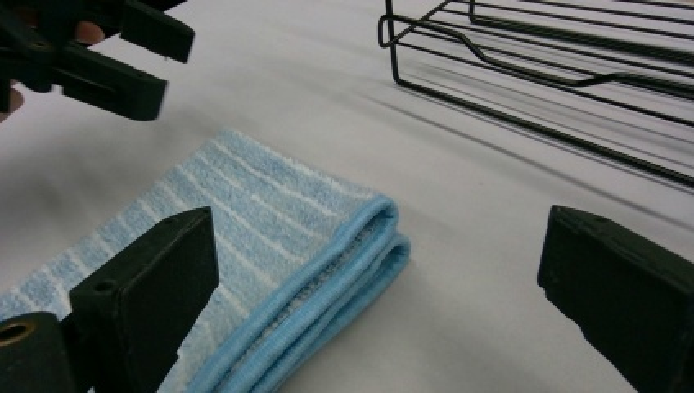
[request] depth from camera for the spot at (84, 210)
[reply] 9.2 inches.
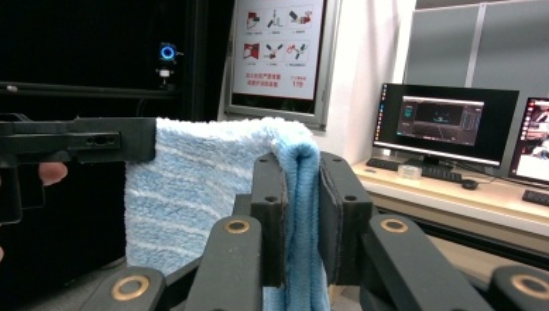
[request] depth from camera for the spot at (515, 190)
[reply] 52.5 inches.
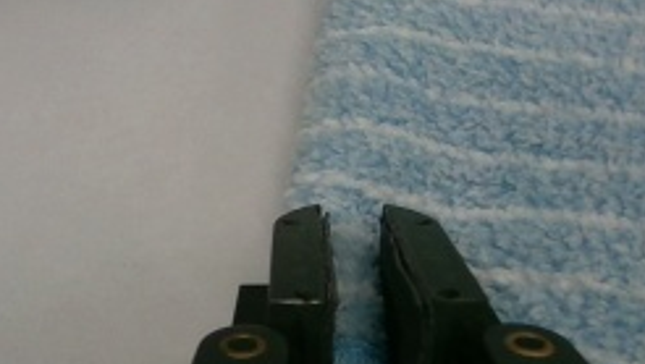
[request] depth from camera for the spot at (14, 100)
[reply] 5.7 inches.
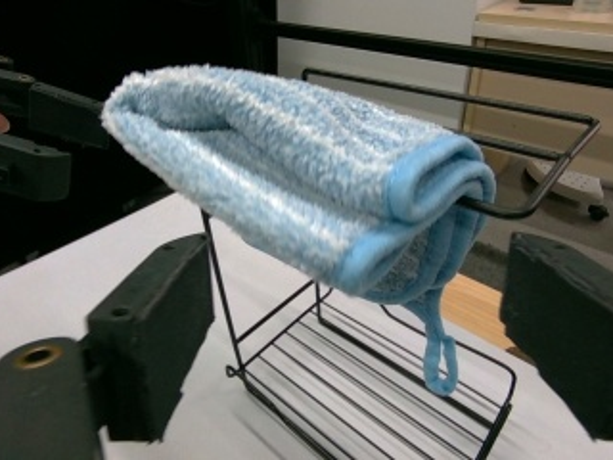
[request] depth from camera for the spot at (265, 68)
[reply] 61.4 inches.
